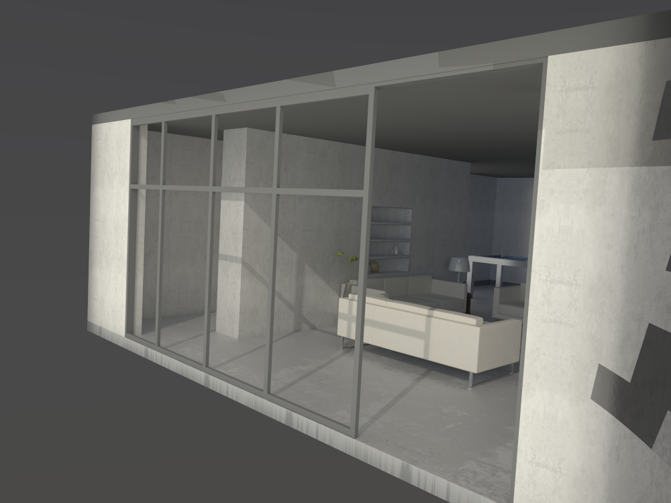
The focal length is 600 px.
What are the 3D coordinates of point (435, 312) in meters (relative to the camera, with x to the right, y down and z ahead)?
(1.01, 0.61, 5.98)

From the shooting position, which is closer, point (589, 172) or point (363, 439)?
point (589, 172)

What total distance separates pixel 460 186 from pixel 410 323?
4.48 m

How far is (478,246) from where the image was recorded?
13.5m

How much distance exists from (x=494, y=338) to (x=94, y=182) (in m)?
5.17

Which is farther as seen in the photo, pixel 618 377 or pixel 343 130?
pixel 343 130

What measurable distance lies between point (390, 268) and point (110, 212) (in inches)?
165

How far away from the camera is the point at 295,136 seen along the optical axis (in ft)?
24.4

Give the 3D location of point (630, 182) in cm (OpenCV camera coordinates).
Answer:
(142, -34, 287)

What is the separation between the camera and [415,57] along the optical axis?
3793 millimetres

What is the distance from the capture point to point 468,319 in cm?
570

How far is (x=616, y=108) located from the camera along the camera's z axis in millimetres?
2910

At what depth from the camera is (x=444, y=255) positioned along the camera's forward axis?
388 inches

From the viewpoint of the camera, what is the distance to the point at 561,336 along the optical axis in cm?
313

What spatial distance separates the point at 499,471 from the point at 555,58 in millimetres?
2538

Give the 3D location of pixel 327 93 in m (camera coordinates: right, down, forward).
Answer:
(-0.06, -1.17, 4.39)

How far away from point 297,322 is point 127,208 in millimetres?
2532

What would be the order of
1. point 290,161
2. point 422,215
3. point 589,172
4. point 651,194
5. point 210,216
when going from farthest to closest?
1. point 422,215
2. point 290,161
3. point 210,216
4. point 589,172
5. point 651,194

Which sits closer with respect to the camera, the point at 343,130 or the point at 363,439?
the point at 363,439

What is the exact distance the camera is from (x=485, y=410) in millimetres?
5001

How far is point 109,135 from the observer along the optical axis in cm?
712

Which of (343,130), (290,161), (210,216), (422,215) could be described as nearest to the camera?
(210,216)

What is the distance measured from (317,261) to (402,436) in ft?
12.5
